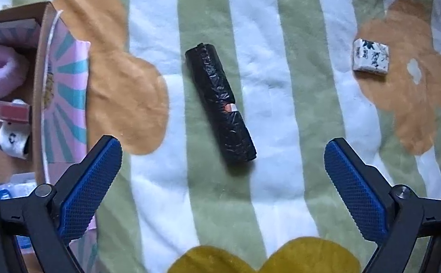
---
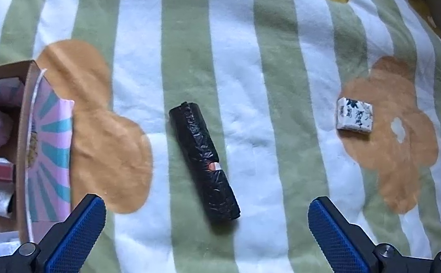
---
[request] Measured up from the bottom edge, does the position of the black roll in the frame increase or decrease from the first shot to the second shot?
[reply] Decrease.
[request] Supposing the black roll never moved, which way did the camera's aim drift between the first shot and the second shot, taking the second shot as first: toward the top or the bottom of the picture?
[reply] The bottom.
